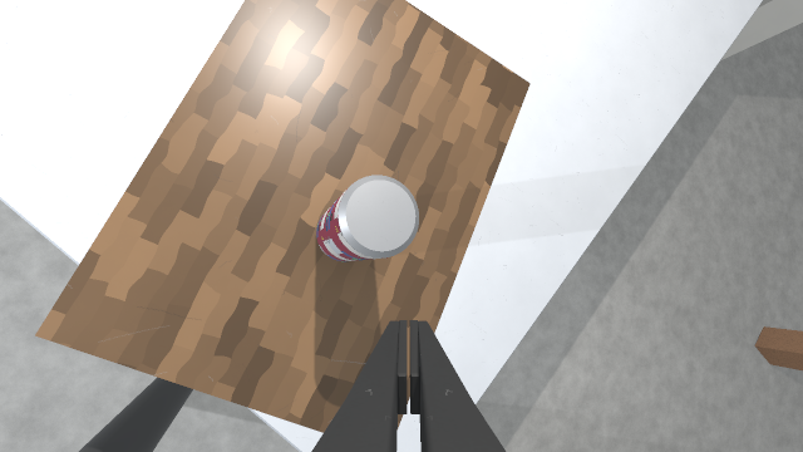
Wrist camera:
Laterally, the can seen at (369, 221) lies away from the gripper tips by 2.4 cm to the left.
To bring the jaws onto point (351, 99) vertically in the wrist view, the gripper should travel 7.4 cm up.
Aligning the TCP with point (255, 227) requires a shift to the left.
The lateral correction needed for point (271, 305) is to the left.
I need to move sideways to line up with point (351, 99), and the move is 5.6 cm to the left.
